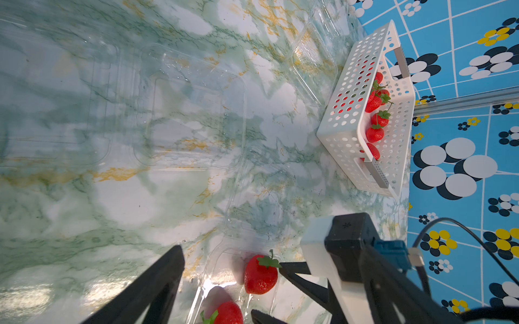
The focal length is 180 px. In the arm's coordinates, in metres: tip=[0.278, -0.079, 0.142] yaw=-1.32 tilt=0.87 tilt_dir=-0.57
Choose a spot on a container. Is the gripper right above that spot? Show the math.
Container: pixel (222, 269)
Spot straight below the gripper: (188, 211)
Error right in the image ≈ 0.041 m
Error up in the image ≈ -0.068 m
Image right, in the arm's axes = (cos(yaw), sin(yaw)) = (cos(-1.32), sin(-1.32)) = (0.248, -0.969)
Image up, in the arm's axes = (-sin(yaw), cos(yaw)) = (0.969, 0.248)
Move = error right × image right + error up × image up = 0.041 × (0.248, -0.969) + (-0.068) × (0.969, 0.248) = (-0.056, -0.057) m
New position = tip + move = (0.278, -0.079) + (-0.056, -0.057) = (0.222, -0.136) m
Length of the move = √((-0.056)² + (-0.057)²) = 0.080 m
Lined up (within 0.02 m)? 0.080 ≥ 0.02, so no
